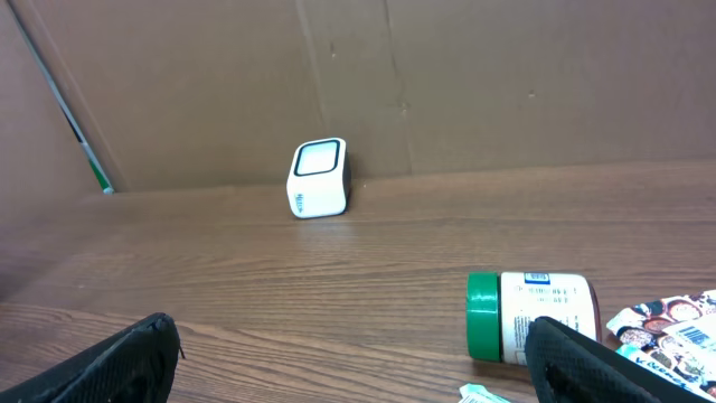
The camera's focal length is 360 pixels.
distance, fingertips to the jar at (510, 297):
20.0 cm.
